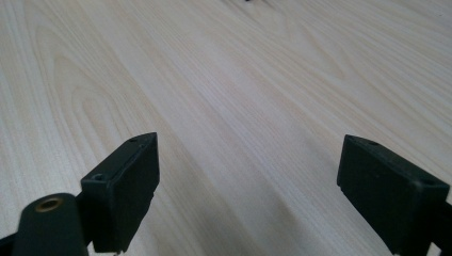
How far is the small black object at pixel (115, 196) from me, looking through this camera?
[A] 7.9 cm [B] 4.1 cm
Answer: A
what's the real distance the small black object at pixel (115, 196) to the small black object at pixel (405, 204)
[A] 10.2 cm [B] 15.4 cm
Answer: A
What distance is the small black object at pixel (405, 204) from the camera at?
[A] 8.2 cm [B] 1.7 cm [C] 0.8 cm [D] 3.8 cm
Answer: A
